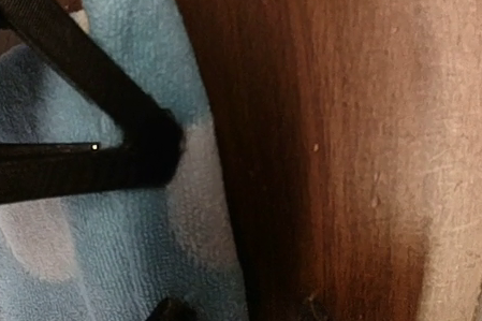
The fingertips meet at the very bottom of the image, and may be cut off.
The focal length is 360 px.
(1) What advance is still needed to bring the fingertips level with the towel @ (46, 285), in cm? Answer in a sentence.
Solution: The along-axis distance from the fingertips to the towel works out to 2.0 cm.
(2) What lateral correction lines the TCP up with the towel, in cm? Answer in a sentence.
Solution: The TCP must translate sideways to align with the towel, by 7.5 cm to the left.
